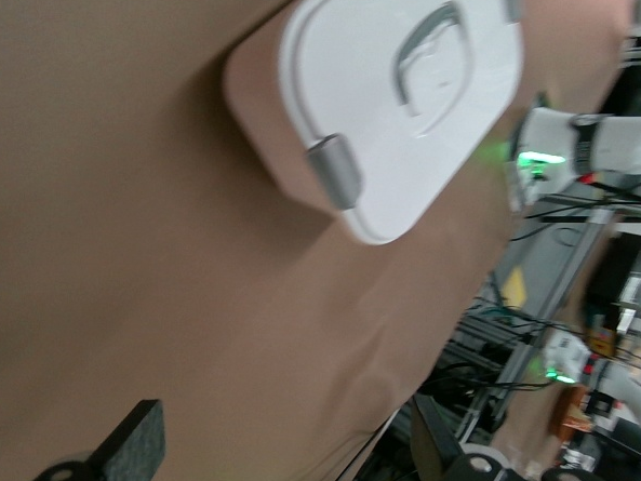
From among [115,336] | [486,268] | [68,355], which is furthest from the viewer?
[486,268]

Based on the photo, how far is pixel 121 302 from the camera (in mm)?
410

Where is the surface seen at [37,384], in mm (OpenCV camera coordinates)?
(-259, 131, 375)

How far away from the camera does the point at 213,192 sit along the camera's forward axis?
1.483 feet

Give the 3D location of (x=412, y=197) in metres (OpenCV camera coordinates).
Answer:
(0.095, -0.045, 0.435)

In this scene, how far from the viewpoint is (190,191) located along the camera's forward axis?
43.4 centimetres

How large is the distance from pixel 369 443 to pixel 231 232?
0.55m

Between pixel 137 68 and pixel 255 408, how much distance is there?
1.432 feet

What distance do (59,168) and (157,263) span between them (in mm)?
126

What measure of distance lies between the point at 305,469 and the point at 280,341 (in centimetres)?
26.2

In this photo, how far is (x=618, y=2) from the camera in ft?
3.82

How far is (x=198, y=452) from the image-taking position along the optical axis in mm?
518

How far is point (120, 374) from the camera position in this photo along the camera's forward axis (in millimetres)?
426

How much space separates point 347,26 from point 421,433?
0.986 feet

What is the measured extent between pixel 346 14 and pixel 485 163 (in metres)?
0.62

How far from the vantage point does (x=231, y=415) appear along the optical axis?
54.2 cm

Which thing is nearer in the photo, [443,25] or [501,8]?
[443,25]

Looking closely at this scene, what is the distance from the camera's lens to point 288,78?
310 mm

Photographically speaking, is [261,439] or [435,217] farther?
[435,217]

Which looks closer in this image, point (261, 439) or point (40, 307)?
point (40, 307)

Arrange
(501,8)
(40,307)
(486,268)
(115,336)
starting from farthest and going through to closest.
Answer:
(486,268)
(501,8)
(115,336)
(40,307)

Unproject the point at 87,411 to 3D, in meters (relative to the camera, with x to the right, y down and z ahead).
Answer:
(-0.234, 0.171, 0.411)

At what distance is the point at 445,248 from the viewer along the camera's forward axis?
2.700 feet
